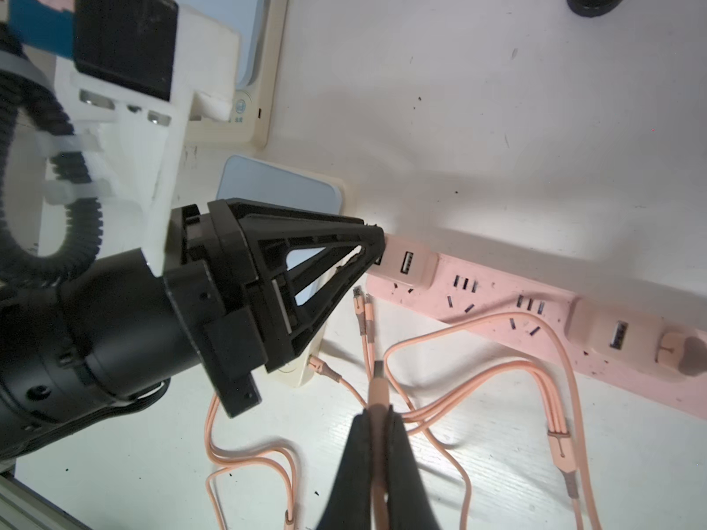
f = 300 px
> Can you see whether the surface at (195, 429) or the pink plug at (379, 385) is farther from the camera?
The surface at (195, 429) lies farther out.
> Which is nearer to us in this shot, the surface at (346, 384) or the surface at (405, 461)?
The surface at (405, 461) is closest.
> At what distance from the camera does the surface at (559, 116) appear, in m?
0.205 m.
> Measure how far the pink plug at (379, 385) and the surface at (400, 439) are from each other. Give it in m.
Best guess: 0.026 m.
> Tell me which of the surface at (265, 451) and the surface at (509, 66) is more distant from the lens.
Farther: the surface at (265, 451)
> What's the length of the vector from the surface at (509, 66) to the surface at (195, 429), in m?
The distance is about 0.439 m.
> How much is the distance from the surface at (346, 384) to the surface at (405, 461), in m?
Around 0.183 m.
